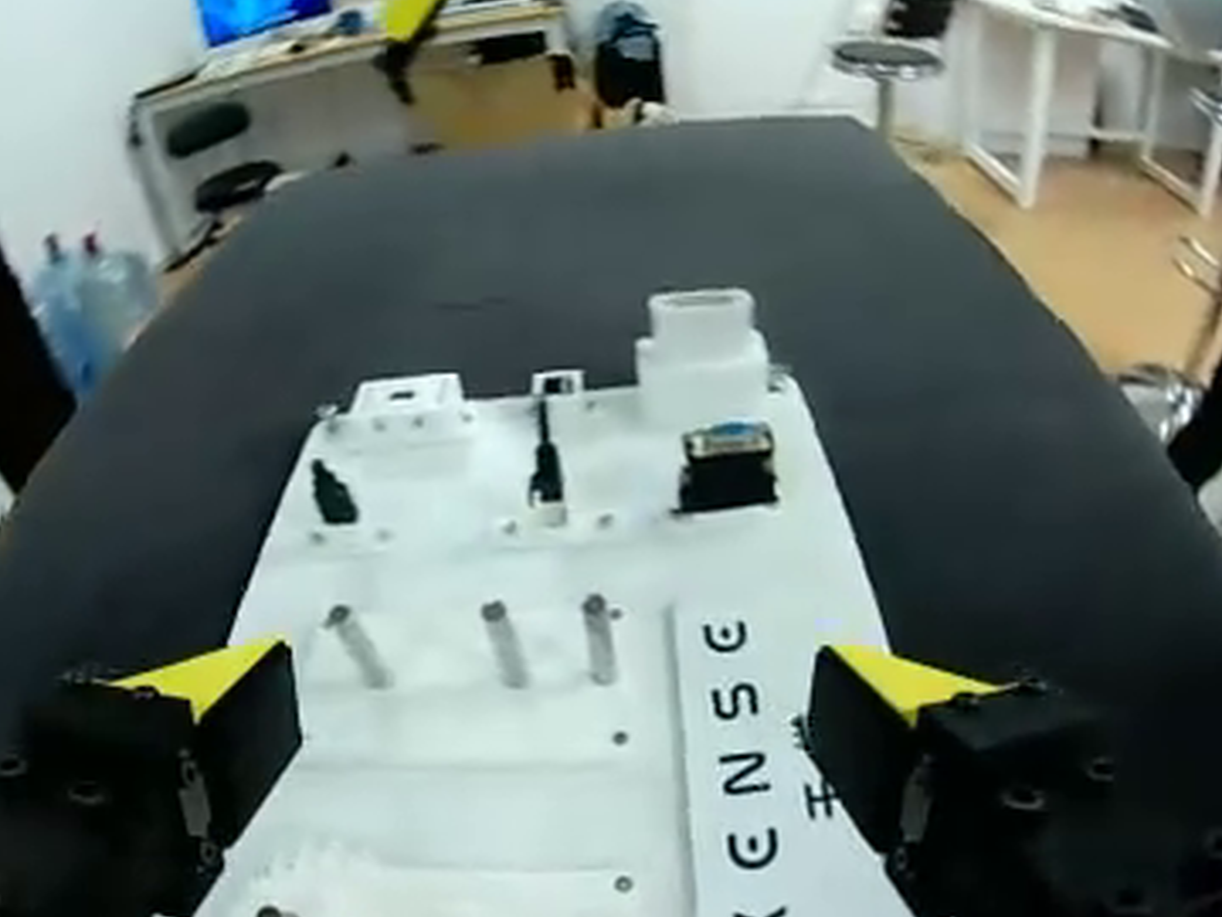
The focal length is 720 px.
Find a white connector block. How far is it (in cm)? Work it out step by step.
Location: (700, 358)
Edges: (636, 365), (768, 353)
Apparent span = √((768 − 636)² + (365 − 353)²) = 133 px
Actual span ≈ 6.3 cm
Depth = focal length × actual span / apparent span = 720 × 6.3 / 133 = 34.1 cm
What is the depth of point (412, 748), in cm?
21.5
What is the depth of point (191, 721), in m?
0.073
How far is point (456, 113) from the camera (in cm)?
170.9
